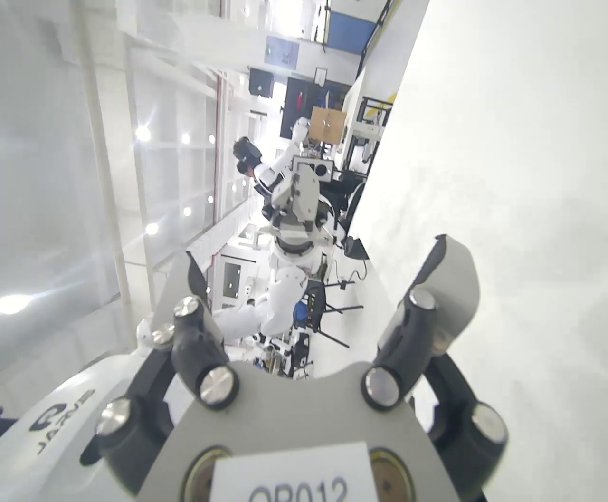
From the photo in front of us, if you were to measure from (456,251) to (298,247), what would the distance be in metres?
0.262

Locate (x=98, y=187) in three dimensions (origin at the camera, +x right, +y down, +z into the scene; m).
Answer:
(-3.219, -0.721, 3.121)

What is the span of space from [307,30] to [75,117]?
12.901 feet

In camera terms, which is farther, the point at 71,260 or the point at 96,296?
the point at 96,296

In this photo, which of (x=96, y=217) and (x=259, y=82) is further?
(x=259, y=82)

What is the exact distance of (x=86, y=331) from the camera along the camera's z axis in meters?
3.301

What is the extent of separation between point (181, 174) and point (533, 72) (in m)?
5.190

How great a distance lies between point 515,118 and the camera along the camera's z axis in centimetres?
17.9

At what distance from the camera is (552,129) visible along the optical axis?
5.91 inches

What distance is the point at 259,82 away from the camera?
3777 mm

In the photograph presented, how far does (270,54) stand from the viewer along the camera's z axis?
3640 mm

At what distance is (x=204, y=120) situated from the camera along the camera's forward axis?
15.041 ft

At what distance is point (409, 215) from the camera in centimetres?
32.8

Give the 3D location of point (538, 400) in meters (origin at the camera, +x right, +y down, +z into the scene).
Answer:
(0.135, 0.100, 0.128)

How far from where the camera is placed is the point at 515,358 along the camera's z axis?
0.479 ft

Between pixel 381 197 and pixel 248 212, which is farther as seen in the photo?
pixel 248 212

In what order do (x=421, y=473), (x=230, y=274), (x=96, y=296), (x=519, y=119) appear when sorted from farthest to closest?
(x=230, y=274) → (x=96, y=296) → (x=519, y=119) → (x=421, y=473)

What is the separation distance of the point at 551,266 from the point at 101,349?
546.1cm

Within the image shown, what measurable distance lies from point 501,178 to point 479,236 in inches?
2.06

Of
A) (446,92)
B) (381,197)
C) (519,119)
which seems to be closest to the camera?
(519,119)

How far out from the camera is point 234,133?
4.944 meters

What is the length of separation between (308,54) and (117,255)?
4.691 m

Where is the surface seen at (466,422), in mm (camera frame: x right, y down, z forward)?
(44, 55, 62)
